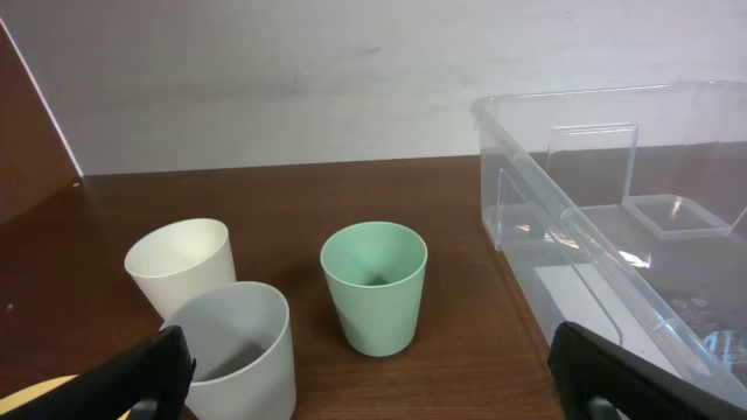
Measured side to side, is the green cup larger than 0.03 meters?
Yes

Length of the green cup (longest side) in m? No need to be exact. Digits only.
0.10

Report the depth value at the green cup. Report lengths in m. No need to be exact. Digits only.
0.31

